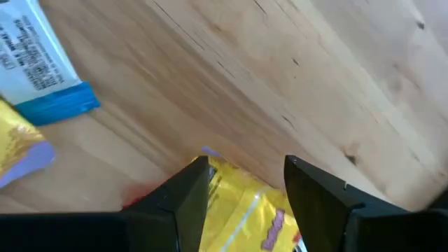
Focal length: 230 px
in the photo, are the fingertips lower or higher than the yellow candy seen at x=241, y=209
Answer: higher
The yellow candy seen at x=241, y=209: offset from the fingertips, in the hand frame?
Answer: left by 0.3 centimeters; down by 3.7 centimeters; forward by 1.2 centimeters
